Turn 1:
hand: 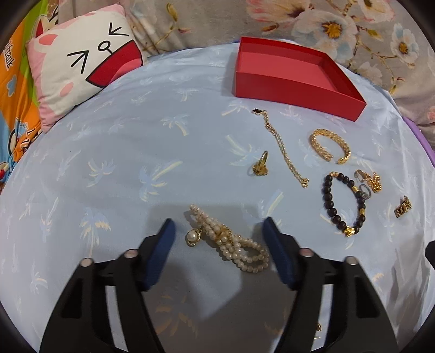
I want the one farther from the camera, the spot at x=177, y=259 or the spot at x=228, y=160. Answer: spot at x=228, y=160
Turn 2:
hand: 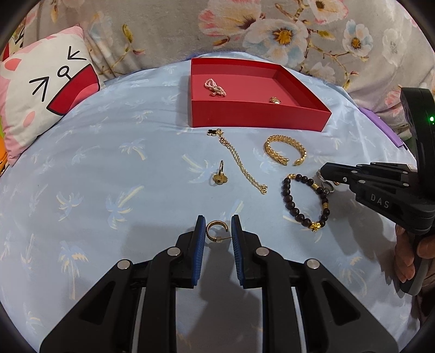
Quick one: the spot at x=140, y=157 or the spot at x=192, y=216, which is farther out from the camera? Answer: spot at x=140, y=157
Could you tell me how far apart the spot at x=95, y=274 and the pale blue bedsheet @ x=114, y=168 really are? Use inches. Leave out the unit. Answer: 4.9
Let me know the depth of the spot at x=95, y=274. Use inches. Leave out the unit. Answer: 3.6
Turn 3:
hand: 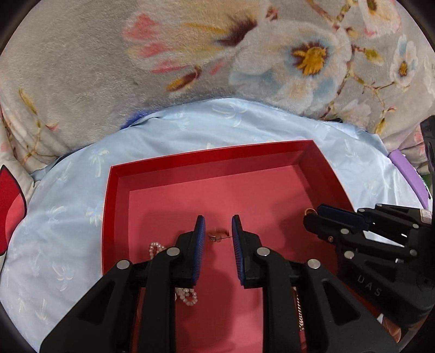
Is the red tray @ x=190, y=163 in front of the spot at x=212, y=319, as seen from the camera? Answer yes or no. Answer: No
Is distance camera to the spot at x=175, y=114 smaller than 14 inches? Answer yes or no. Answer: Yes
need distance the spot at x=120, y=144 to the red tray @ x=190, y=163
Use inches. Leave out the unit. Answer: 5.5
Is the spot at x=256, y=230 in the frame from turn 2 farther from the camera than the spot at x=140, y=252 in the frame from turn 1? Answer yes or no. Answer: Yes
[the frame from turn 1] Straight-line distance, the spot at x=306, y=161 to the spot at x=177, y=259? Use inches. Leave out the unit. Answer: 6.2
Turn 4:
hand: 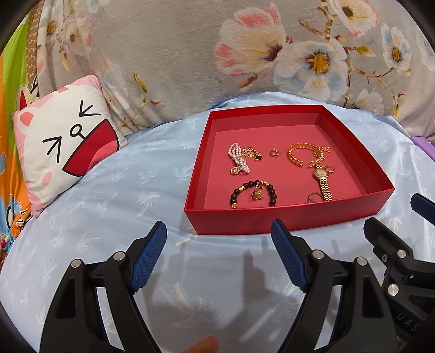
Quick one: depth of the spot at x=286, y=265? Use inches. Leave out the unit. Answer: 3.2
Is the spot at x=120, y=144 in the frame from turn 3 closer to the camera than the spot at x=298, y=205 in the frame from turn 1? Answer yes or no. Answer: No
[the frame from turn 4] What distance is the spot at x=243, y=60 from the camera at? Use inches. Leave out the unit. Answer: 12.8
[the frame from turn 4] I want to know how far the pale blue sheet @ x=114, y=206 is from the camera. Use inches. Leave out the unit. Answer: 9.2
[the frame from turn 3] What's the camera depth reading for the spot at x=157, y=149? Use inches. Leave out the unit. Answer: 8.8
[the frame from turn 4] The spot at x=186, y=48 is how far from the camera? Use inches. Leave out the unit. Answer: 12.3
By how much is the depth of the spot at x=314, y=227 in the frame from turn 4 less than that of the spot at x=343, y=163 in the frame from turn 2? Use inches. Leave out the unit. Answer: 2.2
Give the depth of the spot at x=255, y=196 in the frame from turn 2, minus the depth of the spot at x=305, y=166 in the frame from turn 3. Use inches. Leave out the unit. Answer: -1.8
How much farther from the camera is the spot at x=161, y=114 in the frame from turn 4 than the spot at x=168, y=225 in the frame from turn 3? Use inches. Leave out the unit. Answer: 11.2
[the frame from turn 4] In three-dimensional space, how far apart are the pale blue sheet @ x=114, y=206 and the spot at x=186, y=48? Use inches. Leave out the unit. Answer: 15.0
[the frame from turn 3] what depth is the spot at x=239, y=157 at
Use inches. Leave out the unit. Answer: 7.3
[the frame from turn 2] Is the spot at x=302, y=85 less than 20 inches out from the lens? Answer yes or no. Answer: Yes
